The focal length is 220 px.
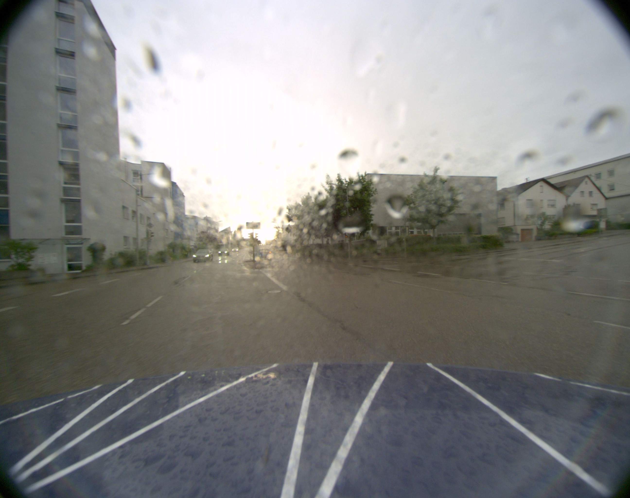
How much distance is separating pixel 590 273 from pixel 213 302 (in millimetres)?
17204

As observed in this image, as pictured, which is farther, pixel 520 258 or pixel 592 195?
pixel 592 195

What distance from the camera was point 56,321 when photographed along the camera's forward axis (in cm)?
525

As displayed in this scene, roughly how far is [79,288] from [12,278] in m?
6.92

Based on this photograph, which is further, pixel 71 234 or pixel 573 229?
pixel 573 229

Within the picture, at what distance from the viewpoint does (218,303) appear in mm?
6729

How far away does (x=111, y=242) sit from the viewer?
20.1 metres

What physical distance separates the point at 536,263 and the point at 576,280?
20.3 feet

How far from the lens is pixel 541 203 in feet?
130

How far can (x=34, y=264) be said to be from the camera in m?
15.8

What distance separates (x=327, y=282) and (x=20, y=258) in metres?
22.0

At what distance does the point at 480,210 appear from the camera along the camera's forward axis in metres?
36.0

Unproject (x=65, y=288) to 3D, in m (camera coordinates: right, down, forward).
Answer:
(-11.40, 1.67, 10.08)

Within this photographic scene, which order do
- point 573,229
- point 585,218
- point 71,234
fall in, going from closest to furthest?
point 71,234, point 573,229, point 585,218

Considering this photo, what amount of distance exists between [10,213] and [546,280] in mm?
32367

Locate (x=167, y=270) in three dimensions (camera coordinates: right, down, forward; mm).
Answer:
(-11653, 1472, 17361)

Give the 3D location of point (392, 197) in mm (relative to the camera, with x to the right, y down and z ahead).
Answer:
(11577, -8168, 33727)

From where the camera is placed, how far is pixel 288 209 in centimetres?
4236

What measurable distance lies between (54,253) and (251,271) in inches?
577

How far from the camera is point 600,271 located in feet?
36.4

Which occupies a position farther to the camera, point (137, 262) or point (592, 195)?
point (592, 195)

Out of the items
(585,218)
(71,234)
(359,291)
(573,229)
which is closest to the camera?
(359,291)

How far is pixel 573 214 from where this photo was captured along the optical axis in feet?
126
